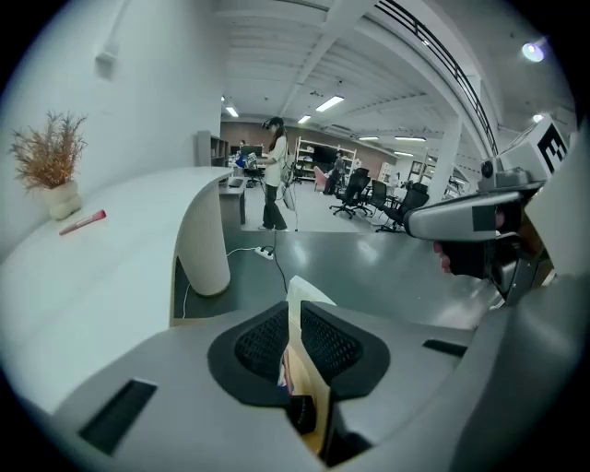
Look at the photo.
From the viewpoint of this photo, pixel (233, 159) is 395 cm away.
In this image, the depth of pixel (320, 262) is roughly 129 cm.
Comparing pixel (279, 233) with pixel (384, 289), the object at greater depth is pixel (279, 233).
